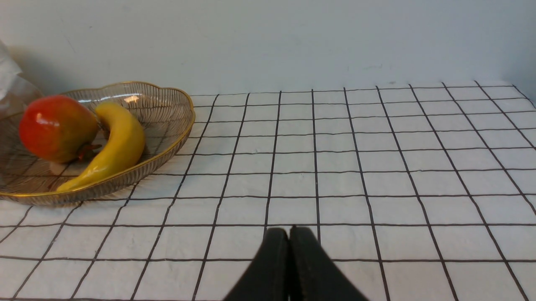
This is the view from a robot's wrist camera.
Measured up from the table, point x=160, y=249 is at 0 millimetres.
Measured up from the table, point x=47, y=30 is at 110 millimetres.
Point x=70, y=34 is 102 millimetres above the table.
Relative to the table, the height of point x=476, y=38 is 66 millimetres.
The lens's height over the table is 256 millimetres.
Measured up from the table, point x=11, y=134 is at 24 millimetres.
